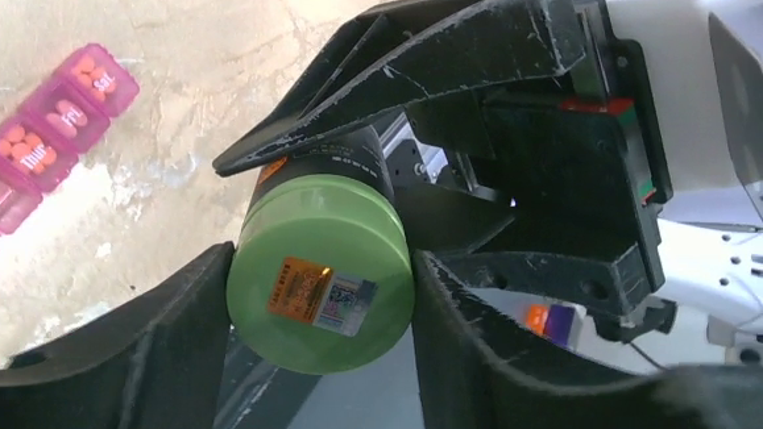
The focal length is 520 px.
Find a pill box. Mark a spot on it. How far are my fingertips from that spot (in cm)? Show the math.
Where the fingertips would meet: pixel (321, 253), depth ≈ 14.8 cm
Pill box: pixel (91, 69), depth ≈ 29.3 cm
Ahead = object depth - fingertip depth = 29.3 - 14.8 = 14.5 cm
Right of the fingertips ≈ -14.0 cm
Down from the fingertips ≈ -8.2 cm
Straight-line distance = √(ahead² + right² + down²) = √(14.5² + (-14.0)² + (-8.2)²) = 21.8 cm
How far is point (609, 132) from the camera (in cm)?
13.3
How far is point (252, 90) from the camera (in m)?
0.413
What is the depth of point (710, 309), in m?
0.379
